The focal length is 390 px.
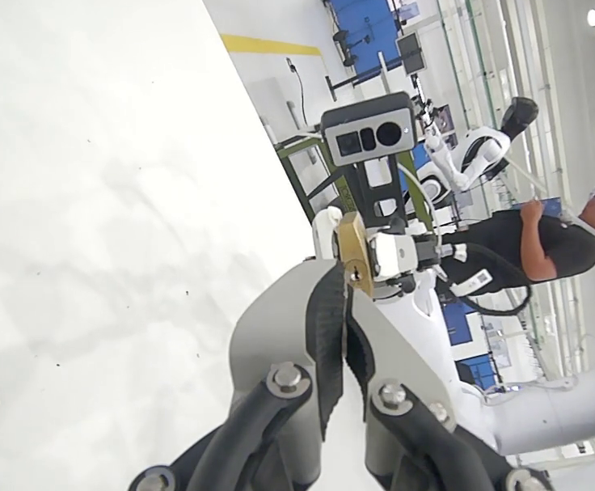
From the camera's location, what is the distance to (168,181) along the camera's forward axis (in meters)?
0.41

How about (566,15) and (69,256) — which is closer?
(69,256)

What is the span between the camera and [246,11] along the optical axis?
9.731ft

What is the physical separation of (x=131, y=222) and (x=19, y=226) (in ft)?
0.31

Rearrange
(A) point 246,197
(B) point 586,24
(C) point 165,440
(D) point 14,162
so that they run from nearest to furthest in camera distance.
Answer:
1. (D) point 14,162
2. (C) point 165,440
3. (A) point 246,197
4. (B) point 586,24

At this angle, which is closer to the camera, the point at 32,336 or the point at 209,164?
the point at 32,336

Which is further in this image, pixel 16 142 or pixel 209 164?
pixel 209 164

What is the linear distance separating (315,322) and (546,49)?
20.370 feet

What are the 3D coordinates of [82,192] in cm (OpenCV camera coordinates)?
(-15.9, -3.9, 31.2)

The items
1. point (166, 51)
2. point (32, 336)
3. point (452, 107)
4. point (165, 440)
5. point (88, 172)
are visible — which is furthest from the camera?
point (452, 107)

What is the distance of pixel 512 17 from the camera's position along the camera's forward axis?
16.492ft

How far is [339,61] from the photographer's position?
5642mm

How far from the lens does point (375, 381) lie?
86 mm

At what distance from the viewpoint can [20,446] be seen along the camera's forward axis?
20.9 centimetres

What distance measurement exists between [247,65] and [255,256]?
96.07 inches

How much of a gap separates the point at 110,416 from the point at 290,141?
1.94m

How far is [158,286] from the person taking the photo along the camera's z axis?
0.35 metres

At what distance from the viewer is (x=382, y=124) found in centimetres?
27.8

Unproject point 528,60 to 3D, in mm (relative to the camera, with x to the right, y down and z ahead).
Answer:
(3065, -2498, 5020)

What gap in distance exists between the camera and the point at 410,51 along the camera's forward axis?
169.40 inches

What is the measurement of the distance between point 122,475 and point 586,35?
20.387ft

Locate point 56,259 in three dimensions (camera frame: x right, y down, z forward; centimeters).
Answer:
(-15.8, 1.0, 27.3)

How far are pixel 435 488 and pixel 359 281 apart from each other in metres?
0.12
